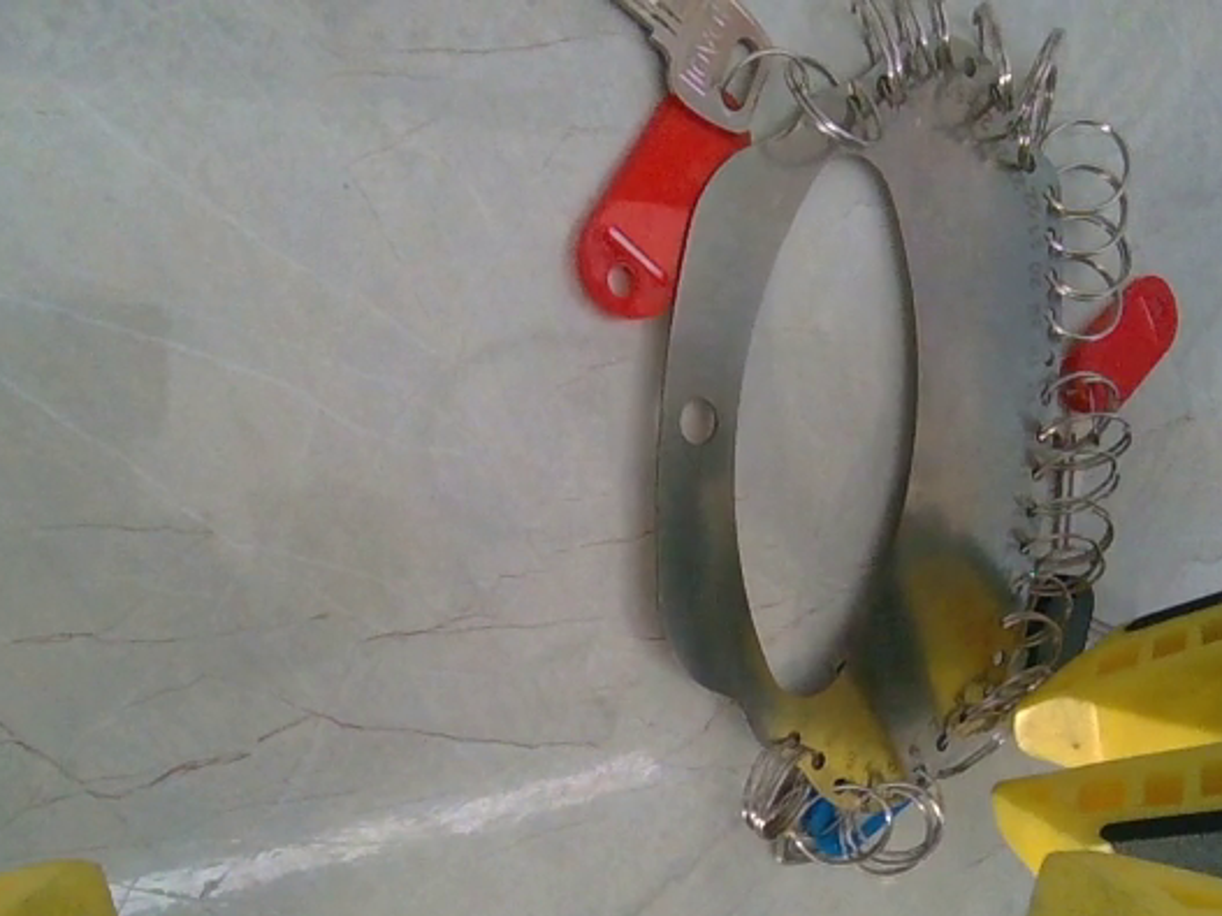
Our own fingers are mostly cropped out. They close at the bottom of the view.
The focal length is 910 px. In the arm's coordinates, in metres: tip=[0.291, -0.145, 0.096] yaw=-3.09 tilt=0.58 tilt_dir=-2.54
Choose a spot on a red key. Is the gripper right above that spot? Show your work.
Red key: pixel (636, 219)
Where the gripper would land: (349, 699)
Offset right in the picture: about 0.055 m
Offset up in the picture: about 0.084 m
Picture right, in the arm's axes = (cos(yaw), sin(yaw)) = (cos(-3.09), sin(-3.09)) = (-0.999, -0.052)
Picture up, in the arm's axes = (-sin(yaw), cos(yaw)) = (0.052, -0.999)
Move = offset right * picture right + offset up * picture up = 0.055 * (-0.999, -0.052) + 0.084 * (0.052, -0.999) = (-0.051, -0.087) m
New position = tip + move = (0.291, -0.145) + (-0.051, -0.087) = (0.240, -0.232) m
Length of the move = sqrt((-0.051)^2 + (-0.087)^2) = 0.101 m
Lined up (within 0.02 m)? 0.101 >= 0.02, so no
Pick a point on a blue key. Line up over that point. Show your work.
Blue key: pixel (828, 824)
Where the gripper would land: (349, 699)
Offset right in the picture: about 0.113 m
Offset up in the picture: about -0.050 m
Picture right, in the arm's axes = (cos(yaw), sin(yaw)) = (cos(-3.09), sin(-3.09)) = (-0.999, -0.052)
Picture up, in the arm's axes = (-sin(yaw), cos(yaw)) = (0.052, -0.999)
Move = offset right * picture right + offset up * picture up = 0.113 * (-0.999, -0.052) + (-0.050) * (0.052, -0.999) = (-0.115, 0.044) m
New position = tip + move = (0.291, -0.145) + (-0.115, 0.044) = (0.176, -0.101) m
Length of the move = sqrt((-0.115)^2 + 0.044^2) = 0.123 m
Lined up before the move (within 0.02 m)? 0.123 >= 0.02, so no
